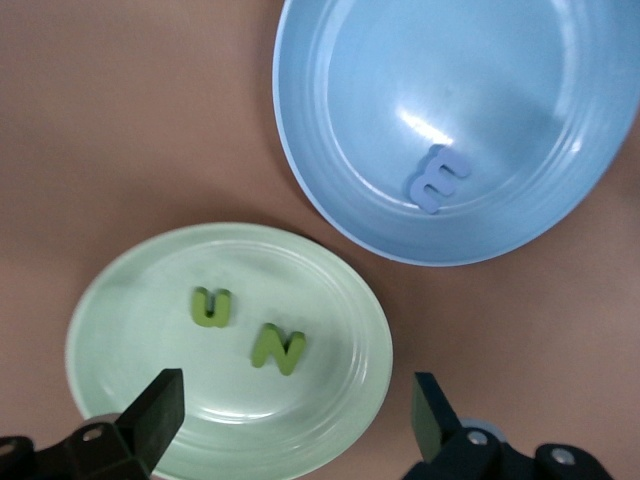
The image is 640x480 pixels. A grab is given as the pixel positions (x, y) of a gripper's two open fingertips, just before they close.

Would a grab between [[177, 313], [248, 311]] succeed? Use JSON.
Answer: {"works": true}

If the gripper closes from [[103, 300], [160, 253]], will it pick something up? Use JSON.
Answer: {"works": false, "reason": "misses"}

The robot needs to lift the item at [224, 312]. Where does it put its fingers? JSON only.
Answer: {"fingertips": [[175, 303], [249, 307]]}

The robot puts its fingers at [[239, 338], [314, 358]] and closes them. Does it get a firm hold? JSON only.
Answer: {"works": true}

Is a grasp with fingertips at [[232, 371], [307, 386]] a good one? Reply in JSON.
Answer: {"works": false, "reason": "misses"}

